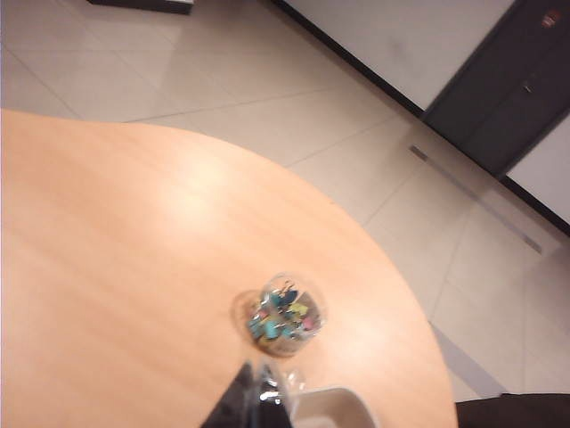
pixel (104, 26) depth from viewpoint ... 8.3 feet
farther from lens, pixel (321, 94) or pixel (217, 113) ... pixel (321, 94)
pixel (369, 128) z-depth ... 11.8 feet
